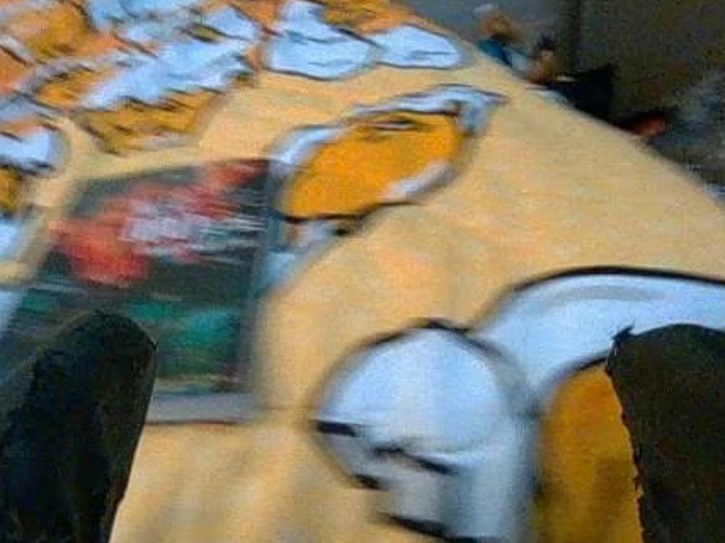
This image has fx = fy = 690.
distance camera to the spot at pixel (210, 489): 10.3 inches
the spot at pixel (421, 55) z distance from camera: 22.9 inches
straight-line distance the spot at pixel (382, 169) to the book at (159, 268): 5.5 inches
the book at (159, 268) range from camera: 13.9 inches
the spot at pixel (416, 145) z distance from camera: 16.8 inches
the spot at pixel (319, 337) depth from viewpoint: 12.0 inches
depth of the spot at pixel (422, 228): 13.9 inches
